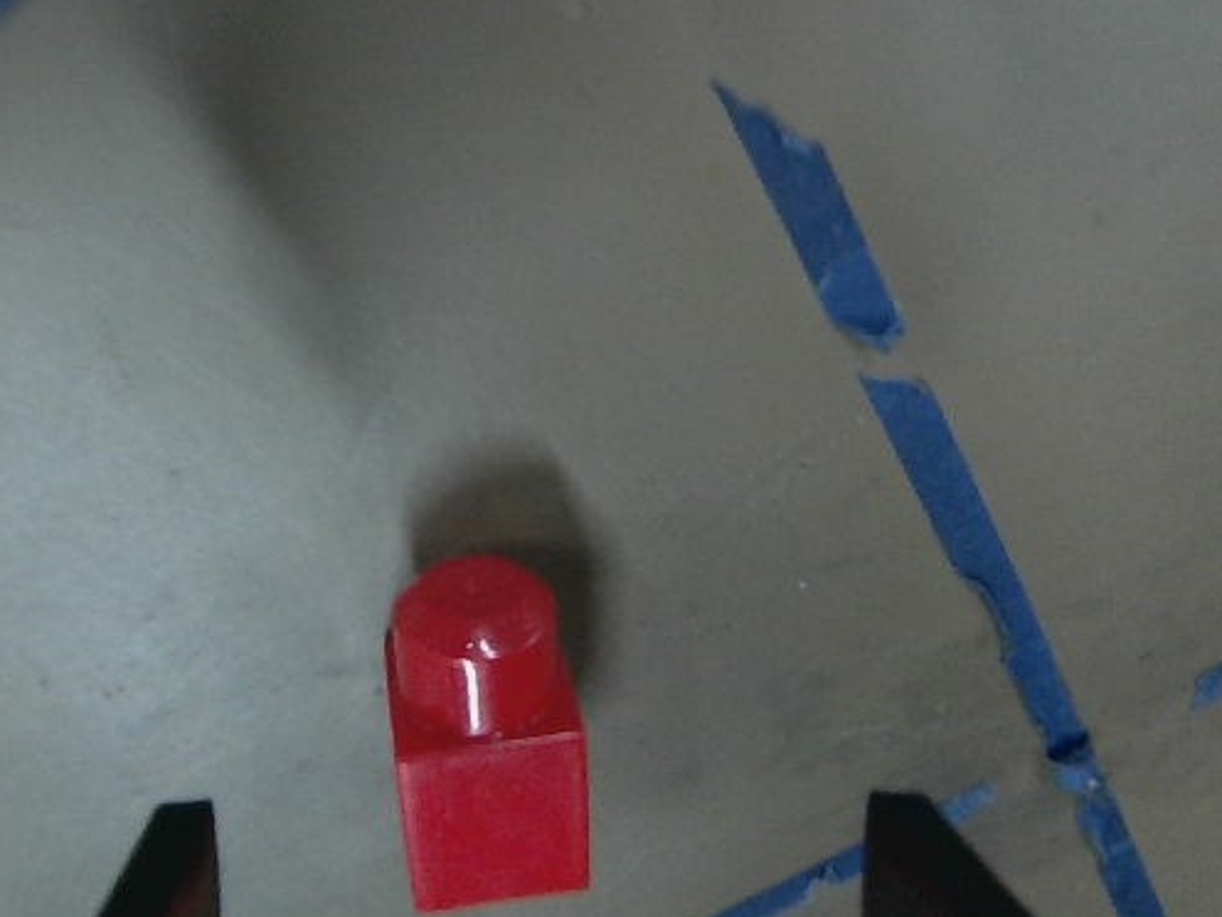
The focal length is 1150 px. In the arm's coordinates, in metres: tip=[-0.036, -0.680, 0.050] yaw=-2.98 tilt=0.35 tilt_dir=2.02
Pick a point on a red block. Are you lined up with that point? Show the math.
Red block: pixel (489, 772)
Where the gripper would land: (509, 720)
Error right in the image: about -0.004 m
Error up in the image: about -0.011 m
Image right, in the arm's axes = (cos(yaw), sin(yaw)) = (cos(-2.98), sin(-2.98)) = (-0.987, -0.161)
Image up, in the arm's axes = (-sin(yaw), cos(yaw)) = (0.161, -0.987)
Move = error right * image right + error up * image up = -0.004 * (-0.987, -0.161) + (-0.011) * (0.161, -0.987) = (0.002, 0.012) m
Target = tip + move = (-0.036, -0.680) + (0.002, 0.012) = (-0.034, -0.668) m
Distance to move = sqrt(0.002^2 + 0.012^2) = 0.012 m
Lined up (within 0.02 m)? 0.012 < 0.02, so yes
